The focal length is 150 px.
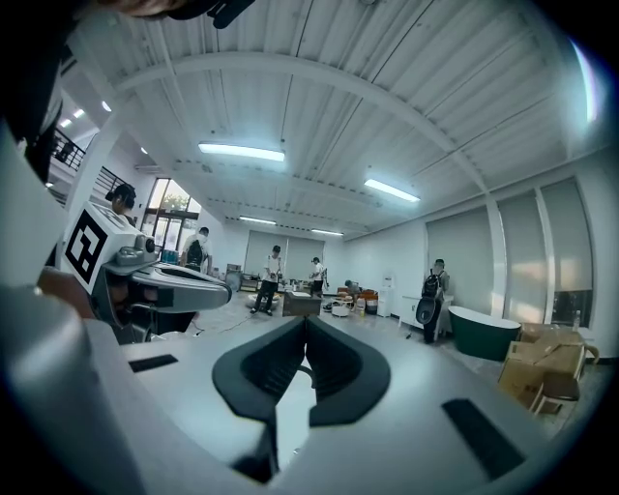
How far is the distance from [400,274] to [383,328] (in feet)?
5.157

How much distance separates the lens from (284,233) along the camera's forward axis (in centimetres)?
572.4

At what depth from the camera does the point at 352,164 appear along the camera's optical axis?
2167 millimetres

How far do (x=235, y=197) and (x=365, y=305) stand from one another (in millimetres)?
4796

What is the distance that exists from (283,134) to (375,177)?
1.702 m

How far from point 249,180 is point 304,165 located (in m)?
1.124

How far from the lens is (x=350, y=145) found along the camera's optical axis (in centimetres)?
177.1

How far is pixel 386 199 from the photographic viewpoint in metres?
3.090

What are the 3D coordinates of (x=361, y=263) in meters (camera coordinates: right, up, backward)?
(1.932, -0.709, -5.446)

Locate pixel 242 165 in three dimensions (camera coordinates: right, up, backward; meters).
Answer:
(-1.265, 1.462, -2.367)

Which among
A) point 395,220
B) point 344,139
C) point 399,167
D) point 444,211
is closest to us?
point 344,139

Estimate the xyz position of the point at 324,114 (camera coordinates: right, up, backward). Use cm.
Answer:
(15.4, 149.4, -134.6)

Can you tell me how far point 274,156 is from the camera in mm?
1713

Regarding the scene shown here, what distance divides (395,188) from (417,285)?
249.1 cm

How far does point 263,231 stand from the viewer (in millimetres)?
5668

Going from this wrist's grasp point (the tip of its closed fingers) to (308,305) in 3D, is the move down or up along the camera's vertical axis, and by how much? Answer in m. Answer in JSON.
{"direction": "down", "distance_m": 0.868}

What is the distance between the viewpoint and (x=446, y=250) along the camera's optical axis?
254.2cm

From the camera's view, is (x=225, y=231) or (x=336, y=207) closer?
(x=336, y=207)

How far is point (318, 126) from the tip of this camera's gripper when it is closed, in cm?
207.8

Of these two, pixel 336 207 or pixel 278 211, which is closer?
pixel 336 207

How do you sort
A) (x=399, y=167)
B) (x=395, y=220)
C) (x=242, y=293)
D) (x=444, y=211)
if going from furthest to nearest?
(x=242, y=293) → (x=395, y=220) → (x=444, y=211) → (x=399, y=167)

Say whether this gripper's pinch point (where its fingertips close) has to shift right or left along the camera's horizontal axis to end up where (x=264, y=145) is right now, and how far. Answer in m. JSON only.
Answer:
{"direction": "left", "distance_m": 0.685}

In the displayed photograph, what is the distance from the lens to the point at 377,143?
164.6 centimetres

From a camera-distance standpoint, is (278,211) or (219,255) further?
(219,255)

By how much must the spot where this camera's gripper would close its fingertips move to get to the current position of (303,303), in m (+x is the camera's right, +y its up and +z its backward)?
(-0.112, -0.834, -2.040)

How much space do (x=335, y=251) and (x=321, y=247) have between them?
598 millimetres

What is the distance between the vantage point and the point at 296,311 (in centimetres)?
211.4
